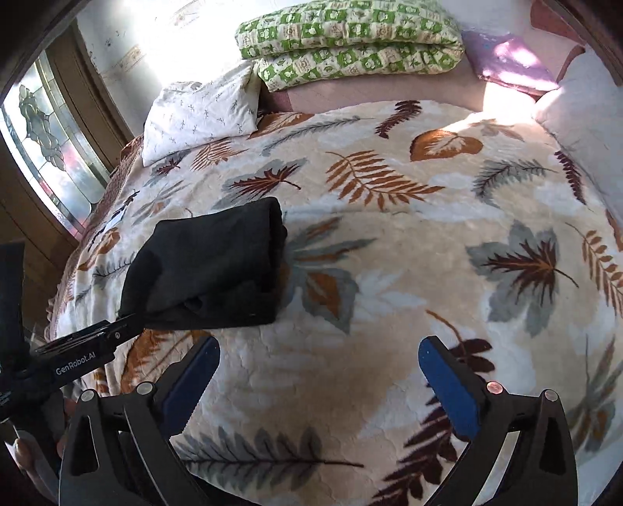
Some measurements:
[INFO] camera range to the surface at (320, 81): 0.45 m.
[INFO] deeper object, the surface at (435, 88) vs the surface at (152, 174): The surface at (152, 174).
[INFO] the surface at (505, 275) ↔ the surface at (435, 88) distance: 0.50 m.
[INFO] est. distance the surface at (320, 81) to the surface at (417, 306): 0.55 m.
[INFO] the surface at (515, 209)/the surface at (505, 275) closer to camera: The surface at (505, 275).
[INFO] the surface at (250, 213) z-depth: 0.21 m.
